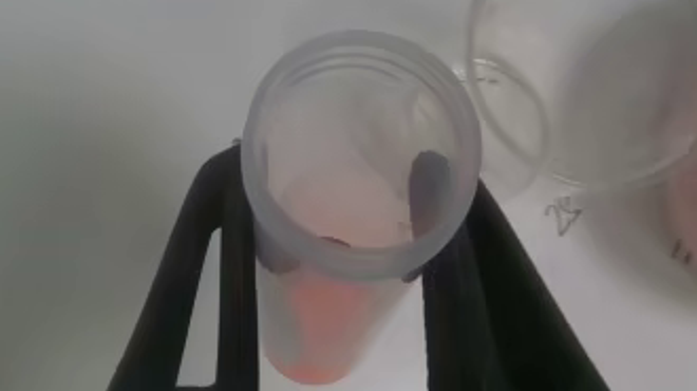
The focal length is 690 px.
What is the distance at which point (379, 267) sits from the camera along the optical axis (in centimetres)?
9.5

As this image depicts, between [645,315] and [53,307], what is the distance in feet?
0.826

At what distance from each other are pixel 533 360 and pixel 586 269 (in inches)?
9.42

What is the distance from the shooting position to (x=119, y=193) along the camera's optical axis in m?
0.278

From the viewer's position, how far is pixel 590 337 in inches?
12.02

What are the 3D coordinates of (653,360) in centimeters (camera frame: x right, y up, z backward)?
(13.1, -7.1, -30.9)

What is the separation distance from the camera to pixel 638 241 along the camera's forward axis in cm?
31.5

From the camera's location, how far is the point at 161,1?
0.292 metres

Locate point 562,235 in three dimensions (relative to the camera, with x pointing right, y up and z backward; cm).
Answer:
(9.2, -1.8, -30.9)

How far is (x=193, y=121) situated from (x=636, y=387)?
22.2cm

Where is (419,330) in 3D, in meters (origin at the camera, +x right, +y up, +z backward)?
(0.029, -0.057, -0.293)

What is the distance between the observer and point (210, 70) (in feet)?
0.958

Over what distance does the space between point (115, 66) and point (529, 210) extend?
0.189 metres

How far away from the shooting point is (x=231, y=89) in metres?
0.293

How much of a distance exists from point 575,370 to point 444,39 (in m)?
0.249

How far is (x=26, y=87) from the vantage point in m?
0.277

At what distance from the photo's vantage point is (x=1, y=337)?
26.3cm
